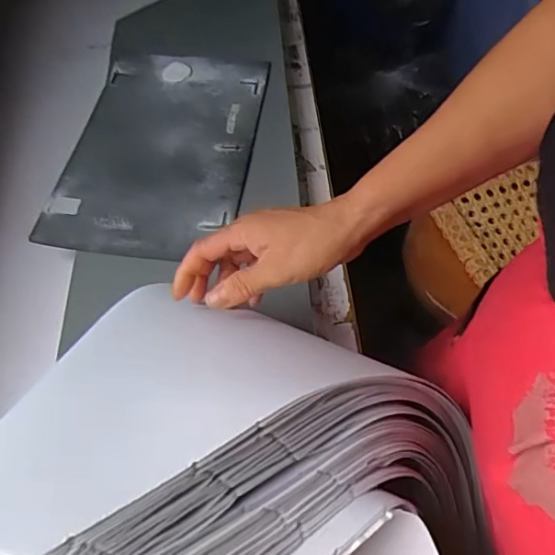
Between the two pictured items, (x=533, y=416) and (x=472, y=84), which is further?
(x=472, y=84)

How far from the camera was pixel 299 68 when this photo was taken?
784 millimetres

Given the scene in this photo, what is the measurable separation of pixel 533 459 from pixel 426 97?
1.048 m

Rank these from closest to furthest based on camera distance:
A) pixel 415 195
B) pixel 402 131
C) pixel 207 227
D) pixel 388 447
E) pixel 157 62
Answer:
pixel 388 447 → pixel 415 195 → pixel 207 227 → pixel 157 62 → pixel 402 131

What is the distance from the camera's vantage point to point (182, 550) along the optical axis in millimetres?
256

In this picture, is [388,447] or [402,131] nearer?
[388,447]

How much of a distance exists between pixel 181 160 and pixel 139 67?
18.7cm

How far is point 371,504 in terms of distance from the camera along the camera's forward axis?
0.299 meters

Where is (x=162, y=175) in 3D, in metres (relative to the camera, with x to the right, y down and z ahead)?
(-0.141, -0.124, 0.632)

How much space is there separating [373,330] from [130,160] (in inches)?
24.83

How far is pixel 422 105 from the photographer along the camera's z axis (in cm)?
116.4

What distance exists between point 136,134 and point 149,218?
13.5cm

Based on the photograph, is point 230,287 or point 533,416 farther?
point 230,287

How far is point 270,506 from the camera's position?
0.919 feet

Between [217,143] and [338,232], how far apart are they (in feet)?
1.120

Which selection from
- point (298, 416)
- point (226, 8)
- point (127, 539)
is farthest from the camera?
point (226, 8)

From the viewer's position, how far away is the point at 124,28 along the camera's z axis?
0.769 meters

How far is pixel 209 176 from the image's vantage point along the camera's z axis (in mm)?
624

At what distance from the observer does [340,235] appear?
36.1 centimetres

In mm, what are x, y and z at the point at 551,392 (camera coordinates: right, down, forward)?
(139, 58, 262)

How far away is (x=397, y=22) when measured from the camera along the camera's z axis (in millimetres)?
1125

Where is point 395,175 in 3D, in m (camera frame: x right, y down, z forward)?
(0.085, -0.074, 0.374)

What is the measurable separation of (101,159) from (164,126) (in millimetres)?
90
